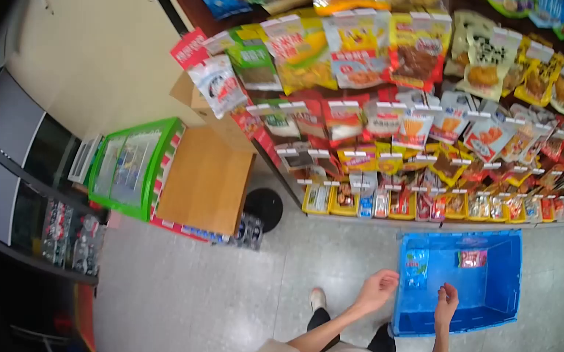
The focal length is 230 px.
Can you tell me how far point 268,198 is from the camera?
64.40 inches

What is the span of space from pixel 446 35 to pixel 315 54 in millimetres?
328

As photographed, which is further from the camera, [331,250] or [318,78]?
[331,250]

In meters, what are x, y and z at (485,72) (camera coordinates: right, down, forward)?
(0.487, -0.268, 0.335)

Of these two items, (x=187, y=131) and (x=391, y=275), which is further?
(x=187, y=131)

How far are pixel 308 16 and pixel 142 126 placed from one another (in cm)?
144.6

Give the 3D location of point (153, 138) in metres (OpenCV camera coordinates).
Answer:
(-0.927, -0.269, 1.408)

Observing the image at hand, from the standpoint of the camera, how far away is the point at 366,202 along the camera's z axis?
1.271 m

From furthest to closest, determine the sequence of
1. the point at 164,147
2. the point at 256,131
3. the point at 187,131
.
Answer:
the point at 187,131
the point at 164,147
the point at 256,131

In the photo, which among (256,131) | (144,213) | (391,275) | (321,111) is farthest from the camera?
(144,213)

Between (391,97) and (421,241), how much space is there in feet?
2.306

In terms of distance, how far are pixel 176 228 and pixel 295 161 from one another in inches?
35.56

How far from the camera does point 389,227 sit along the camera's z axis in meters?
1.331

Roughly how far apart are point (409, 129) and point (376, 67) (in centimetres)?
28.9

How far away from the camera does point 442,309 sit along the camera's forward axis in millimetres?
394

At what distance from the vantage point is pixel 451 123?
23.81 inches

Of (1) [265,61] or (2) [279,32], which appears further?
(1) [265,61]

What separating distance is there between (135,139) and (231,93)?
138.5 centimetres

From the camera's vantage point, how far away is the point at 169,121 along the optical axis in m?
1.271

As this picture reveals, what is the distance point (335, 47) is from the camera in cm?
46.3

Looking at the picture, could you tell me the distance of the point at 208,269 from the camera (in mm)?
1660

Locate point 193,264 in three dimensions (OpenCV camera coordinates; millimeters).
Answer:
(-775, 738, 1712)

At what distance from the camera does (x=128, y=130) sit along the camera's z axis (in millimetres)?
1493
